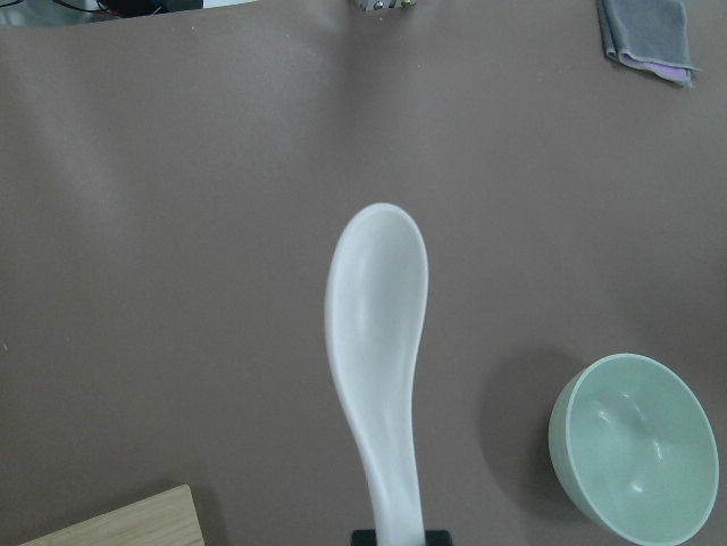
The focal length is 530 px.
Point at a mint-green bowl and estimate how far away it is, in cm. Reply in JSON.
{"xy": [629, 435], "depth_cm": 43.1}
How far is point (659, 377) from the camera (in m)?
0.413
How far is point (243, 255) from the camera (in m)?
0.407
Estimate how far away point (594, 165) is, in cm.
54.6
